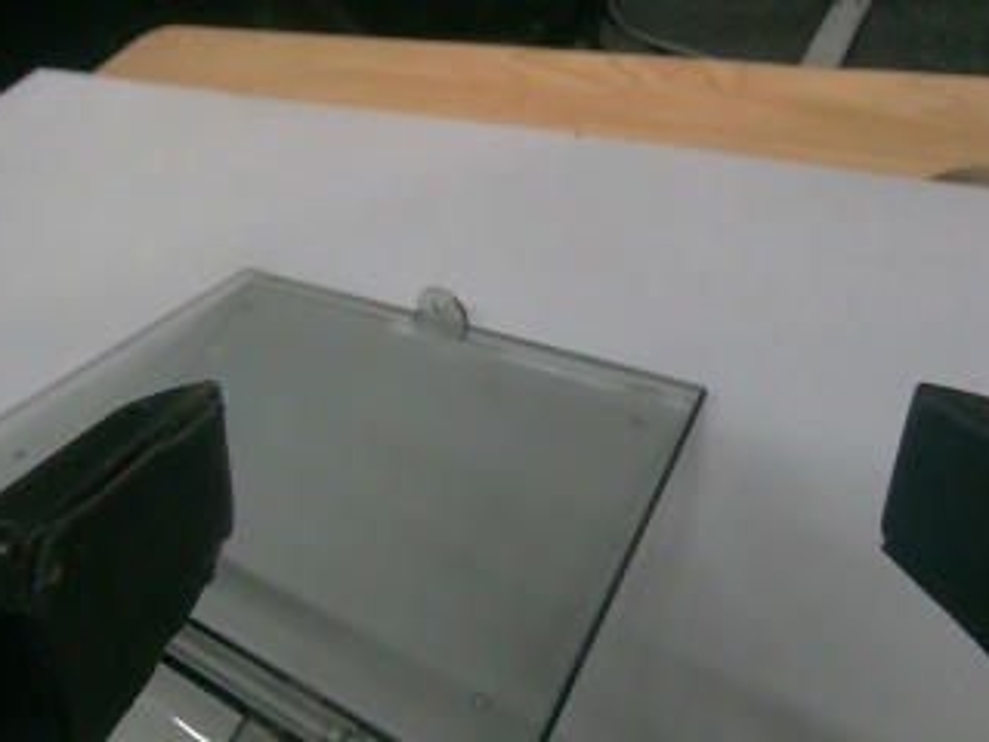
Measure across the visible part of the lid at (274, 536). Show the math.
Actual size ~ 13.0 cm
Endpoints: (219, 682), (364, 300)
Apparent size = sqrt((364 - 219)**2 + (682 - 300)**2) = 409 px
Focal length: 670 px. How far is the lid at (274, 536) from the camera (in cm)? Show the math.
Depth = focal length * actual size / apparent size = 670 * 13.0 / 409 = 21.3 cm
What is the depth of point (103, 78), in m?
0.42
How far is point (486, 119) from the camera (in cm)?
33.9
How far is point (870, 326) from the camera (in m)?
0.20
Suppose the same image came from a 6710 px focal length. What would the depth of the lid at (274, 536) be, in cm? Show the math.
Depth = focal length * actual size / apparent size = 6710 * 13.0 / 409 = 213.3 cm
